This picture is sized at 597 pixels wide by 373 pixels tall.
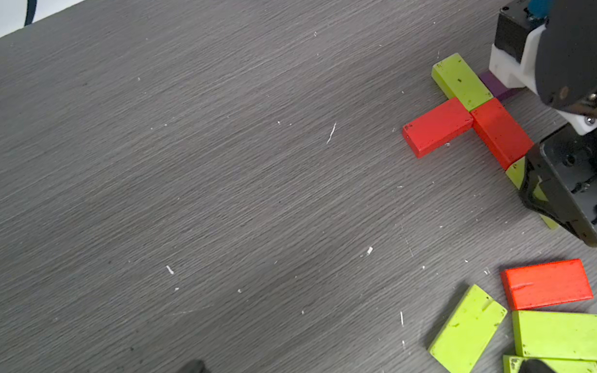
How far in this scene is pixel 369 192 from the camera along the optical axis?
0.289 meters

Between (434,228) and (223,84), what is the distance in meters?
0.266

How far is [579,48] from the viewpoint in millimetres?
92

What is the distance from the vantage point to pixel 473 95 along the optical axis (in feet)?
0.925

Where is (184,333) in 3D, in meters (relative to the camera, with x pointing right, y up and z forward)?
(-0.090, -0.114, 0.286)

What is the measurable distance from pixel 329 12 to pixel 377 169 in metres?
0.202

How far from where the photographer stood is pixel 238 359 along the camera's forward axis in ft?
0.874

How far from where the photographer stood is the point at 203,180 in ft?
1.112

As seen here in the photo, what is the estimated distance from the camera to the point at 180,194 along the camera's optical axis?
1.114 feet

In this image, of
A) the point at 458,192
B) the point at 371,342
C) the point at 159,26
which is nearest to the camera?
the point at 371,342

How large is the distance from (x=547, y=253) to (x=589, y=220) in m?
0.097

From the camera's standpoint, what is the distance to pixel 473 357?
21.0 cm

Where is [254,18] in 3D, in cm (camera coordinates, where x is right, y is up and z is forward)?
(-4.8, 18.9, 41.2)

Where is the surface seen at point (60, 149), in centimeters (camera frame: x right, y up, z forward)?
(-24.6, 3.6, 40.1)

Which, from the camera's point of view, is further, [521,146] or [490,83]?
[490,83]

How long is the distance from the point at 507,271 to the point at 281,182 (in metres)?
0.208

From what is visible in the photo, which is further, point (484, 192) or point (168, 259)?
point (168, 259)

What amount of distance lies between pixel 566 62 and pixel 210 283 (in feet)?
0.930

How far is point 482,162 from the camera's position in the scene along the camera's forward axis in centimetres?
27.2

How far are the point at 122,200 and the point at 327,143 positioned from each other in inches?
8.14

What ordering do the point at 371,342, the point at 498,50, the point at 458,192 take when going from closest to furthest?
the point at 498,50 < the point at 371,342 < the point at 458,192

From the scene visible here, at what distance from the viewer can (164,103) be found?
392 mm
